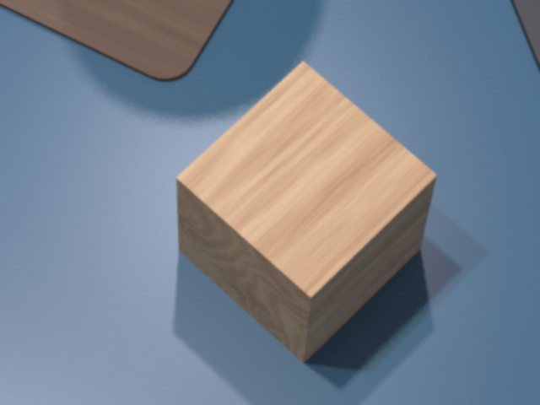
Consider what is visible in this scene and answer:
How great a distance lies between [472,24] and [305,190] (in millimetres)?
122

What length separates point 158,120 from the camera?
0.733 m

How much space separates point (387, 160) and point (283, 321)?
0.062m

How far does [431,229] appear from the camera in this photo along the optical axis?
0.719m

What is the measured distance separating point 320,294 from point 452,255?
0.078 meters

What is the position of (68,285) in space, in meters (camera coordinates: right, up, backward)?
(-0.065, -0.027, -0.707)

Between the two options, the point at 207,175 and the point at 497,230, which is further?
the point at 497,230

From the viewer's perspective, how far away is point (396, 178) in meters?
0.664

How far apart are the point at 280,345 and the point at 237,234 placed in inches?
2.32

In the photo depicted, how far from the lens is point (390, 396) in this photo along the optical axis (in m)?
0.694

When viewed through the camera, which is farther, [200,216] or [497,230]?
[497,230]

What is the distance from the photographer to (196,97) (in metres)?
0.737

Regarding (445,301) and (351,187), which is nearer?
(351,187)

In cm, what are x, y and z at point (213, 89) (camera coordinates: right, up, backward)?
(-1.9, 3.8, -73.8)

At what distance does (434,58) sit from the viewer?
74.5 centimetres

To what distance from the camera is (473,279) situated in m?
0.712

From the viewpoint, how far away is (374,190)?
662 millimetres

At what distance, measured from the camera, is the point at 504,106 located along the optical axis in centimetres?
73.8

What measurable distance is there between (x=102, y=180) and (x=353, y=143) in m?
0.099

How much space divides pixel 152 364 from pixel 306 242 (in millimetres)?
76

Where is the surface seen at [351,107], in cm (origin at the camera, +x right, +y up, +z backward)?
(2.5, 2.9, -67.3)
